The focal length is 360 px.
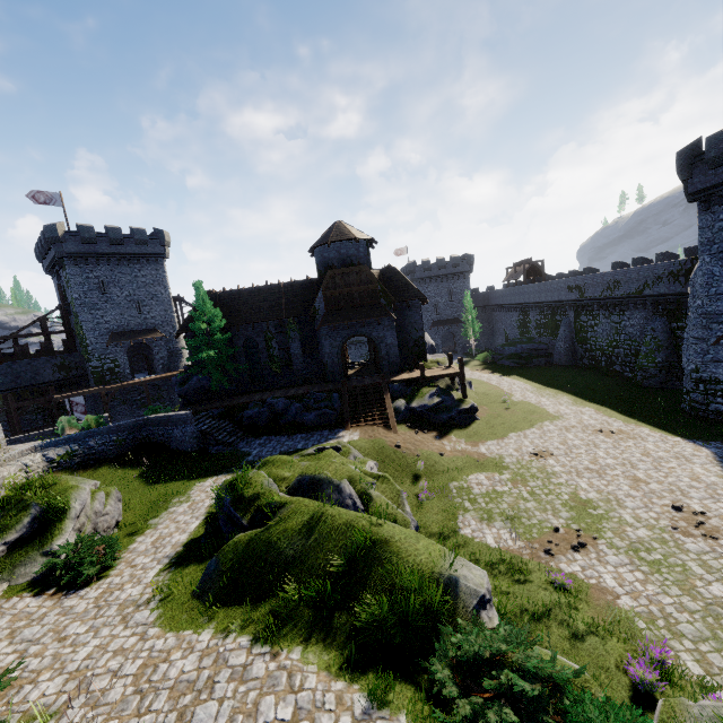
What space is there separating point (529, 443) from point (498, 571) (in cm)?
1172

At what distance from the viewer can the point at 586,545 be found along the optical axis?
13117 millimetres

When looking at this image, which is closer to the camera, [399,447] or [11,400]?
[399,447]

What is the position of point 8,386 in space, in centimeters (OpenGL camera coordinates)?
(-3488, -251, -3572)

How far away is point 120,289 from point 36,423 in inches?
642

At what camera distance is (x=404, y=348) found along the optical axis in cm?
3272

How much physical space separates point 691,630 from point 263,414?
902 inches

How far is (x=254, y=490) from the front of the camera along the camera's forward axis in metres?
12.7

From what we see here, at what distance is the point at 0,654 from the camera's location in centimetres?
836

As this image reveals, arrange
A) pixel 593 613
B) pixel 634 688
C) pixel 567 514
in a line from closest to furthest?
pixel 634 688
pixel 593 613
pixel 567 514

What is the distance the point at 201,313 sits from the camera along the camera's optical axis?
29750 millimetres

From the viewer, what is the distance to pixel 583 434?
2259cm

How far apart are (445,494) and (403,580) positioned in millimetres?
10681

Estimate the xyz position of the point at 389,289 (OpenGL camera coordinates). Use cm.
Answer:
(247, 639, -3222)

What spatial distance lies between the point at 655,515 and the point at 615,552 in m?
3.22

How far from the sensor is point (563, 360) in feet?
143

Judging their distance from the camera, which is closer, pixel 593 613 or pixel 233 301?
pixel 593 613

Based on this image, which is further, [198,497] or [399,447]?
[399,447]

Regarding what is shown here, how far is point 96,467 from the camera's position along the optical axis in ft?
71.5

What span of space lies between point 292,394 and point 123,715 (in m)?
21.1

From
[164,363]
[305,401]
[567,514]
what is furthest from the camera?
[164,363]

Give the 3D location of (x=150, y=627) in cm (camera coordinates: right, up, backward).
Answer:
(-500, -632, -859)

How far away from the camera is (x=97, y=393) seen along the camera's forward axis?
39094 mm
